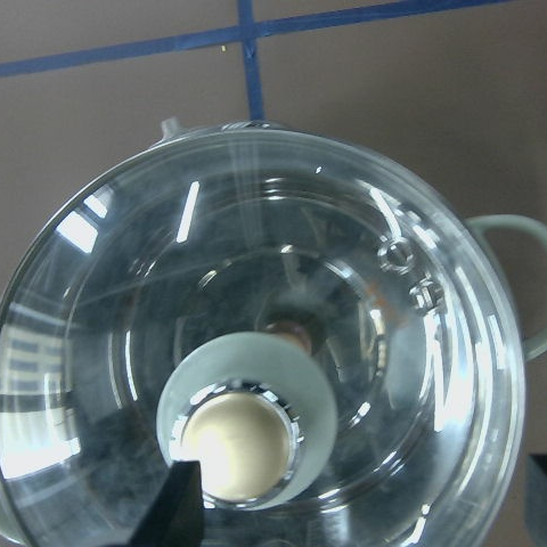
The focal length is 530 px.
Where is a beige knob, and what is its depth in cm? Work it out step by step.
Position in the image: (237, 433)
Endpoints: (220, 395), (254, 497)
Span in the image = √((254 − 220)² + (497 − 395)²) = 108 px
Actual span ≈ 3.5 cm
Distance from the camera = focal length × actual span ÷ span in the image = 530 × 3.5 ÷ 108 = 17.2 cm
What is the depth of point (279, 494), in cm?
18.2
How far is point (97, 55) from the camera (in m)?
0.36
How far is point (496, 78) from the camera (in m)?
0.35
